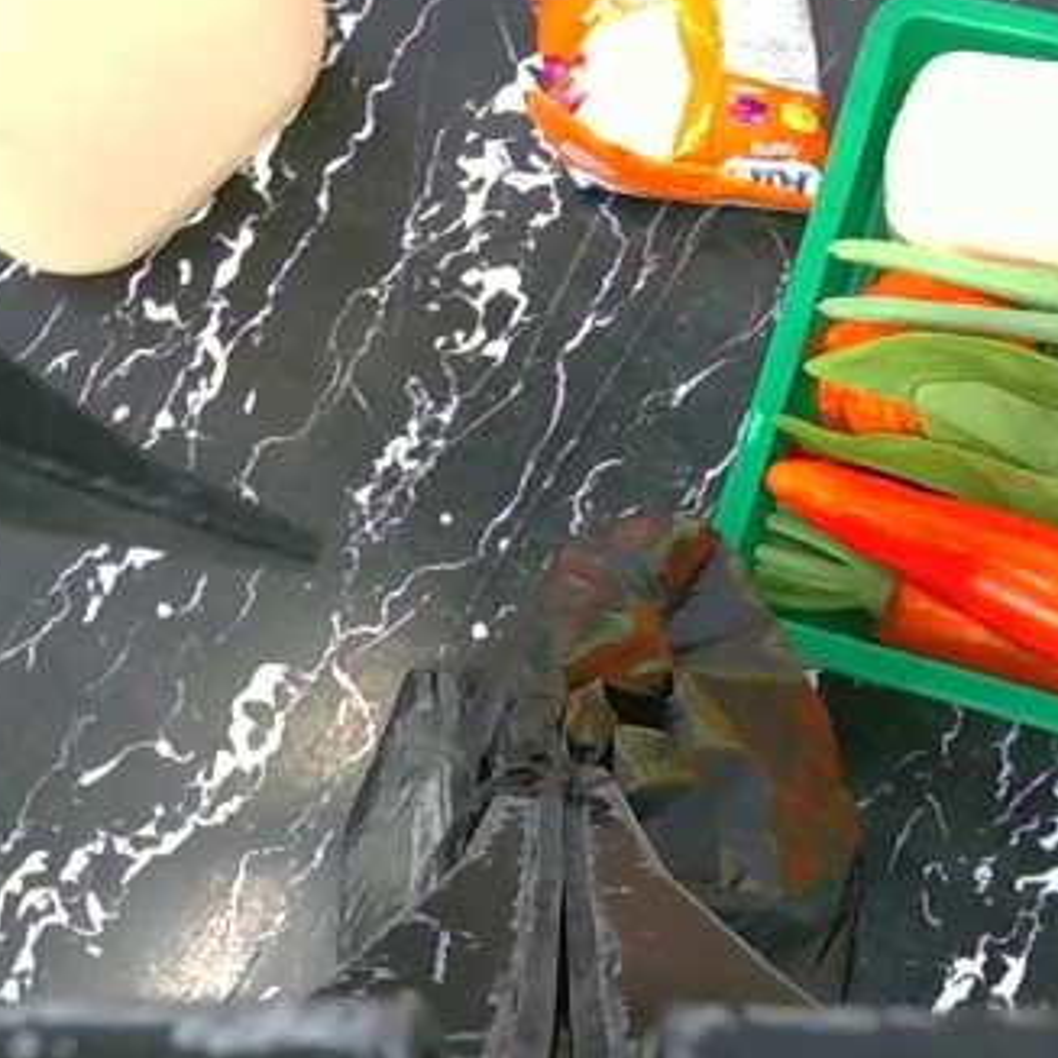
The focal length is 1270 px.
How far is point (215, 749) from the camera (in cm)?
52.1
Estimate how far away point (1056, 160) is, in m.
0.435
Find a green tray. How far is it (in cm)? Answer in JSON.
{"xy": [1046, 710], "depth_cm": 41.2}
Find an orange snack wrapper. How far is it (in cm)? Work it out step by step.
Position in the image: (668, 40)
Endpoints: (538, 54), (811, 20)
Apparent size = √((811 − 538)² + (54 − 20)²) = 275 px
True size ≈ 11.3 cm
Depth = focal length × true size ÷ apparent size = 1270 × 11.3 ÷ 275 = 52.2 cm
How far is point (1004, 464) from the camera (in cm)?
41.1
